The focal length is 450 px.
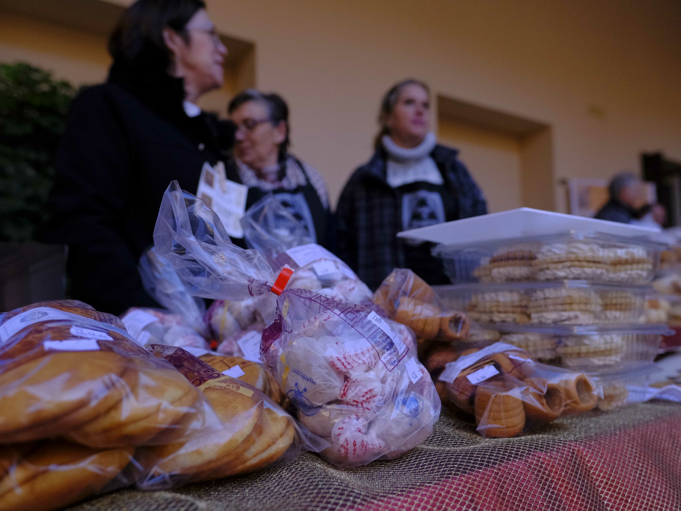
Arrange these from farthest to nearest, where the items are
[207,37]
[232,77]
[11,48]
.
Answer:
[232,77] → [11,48] → [207,37]

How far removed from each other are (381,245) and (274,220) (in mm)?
960

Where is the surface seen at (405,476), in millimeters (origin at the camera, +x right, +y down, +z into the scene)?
(77, 261, 534)

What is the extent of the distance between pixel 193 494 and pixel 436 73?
173 inches

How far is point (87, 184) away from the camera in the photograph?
1153 millimetres

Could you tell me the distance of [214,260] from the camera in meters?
0.64

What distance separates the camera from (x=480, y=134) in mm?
5151

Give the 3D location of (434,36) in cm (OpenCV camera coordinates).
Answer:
(89, -207, 428)

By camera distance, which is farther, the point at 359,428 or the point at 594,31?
the point at 594,31

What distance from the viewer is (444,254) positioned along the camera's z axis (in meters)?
1.11

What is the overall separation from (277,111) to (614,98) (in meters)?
5.72

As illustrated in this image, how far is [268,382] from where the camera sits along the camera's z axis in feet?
2.18

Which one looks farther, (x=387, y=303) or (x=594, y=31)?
(x=594, y=31)

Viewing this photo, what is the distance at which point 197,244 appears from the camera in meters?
0.64

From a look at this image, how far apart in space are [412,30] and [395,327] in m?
4.08

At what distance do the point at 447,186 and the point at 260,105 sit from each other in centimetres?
89

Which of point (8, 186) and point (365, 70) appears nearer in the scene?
point (8, 186)

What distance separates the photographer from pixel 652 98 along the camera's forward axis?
21.1 ft

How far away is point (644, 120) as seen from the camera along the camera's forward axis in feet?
20.6

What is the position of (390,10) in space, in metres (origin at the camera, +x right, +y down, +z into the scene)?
(0.45, -2.16, 3.99)

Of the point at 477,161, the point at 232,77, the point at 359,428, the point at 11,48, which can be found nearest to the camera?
the point at 359,428

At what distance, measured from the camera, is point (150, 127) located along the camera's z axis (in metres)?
1.28

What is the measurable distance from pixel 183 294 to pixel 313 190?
103 centimetres
